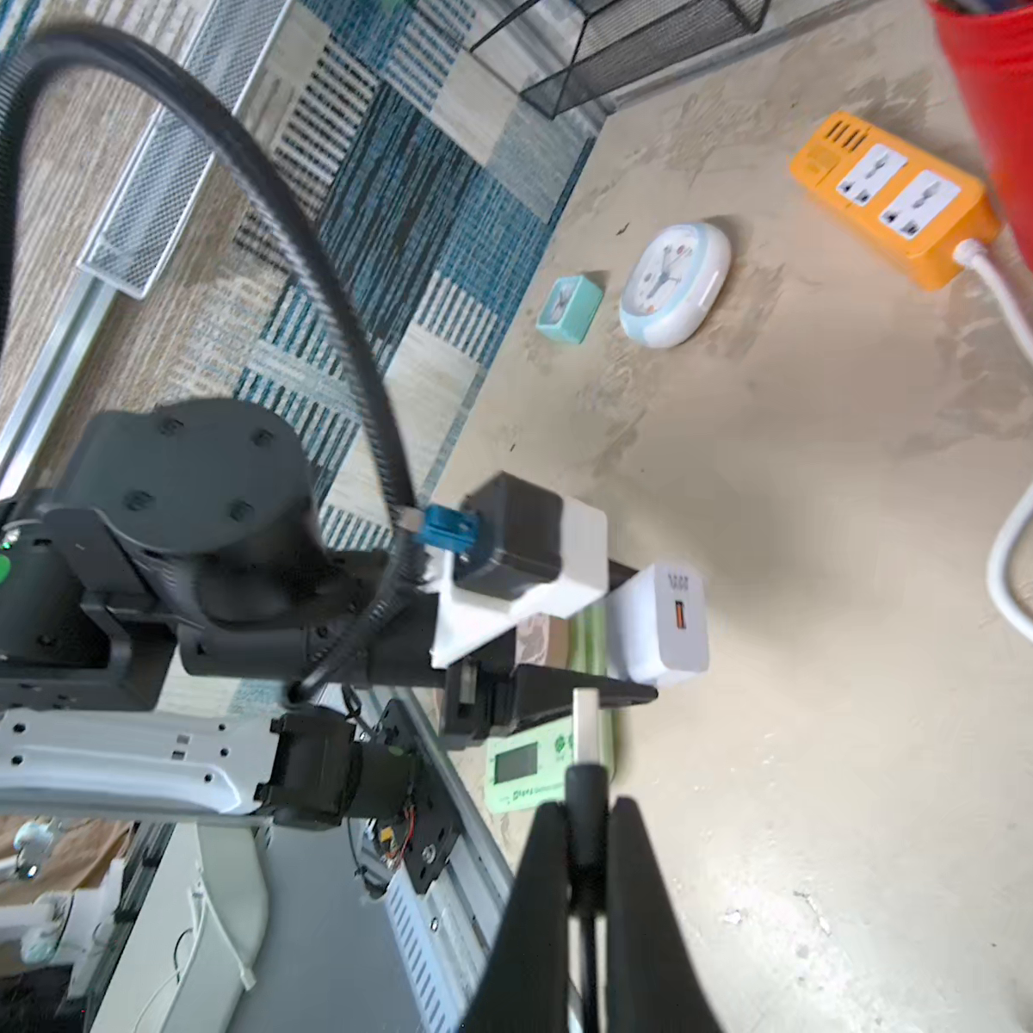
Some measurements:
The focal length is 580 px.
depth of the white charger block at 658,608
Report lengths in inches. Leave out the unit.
10.7
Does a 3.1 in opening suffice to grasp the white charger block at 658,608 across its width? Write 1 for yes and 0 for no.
1
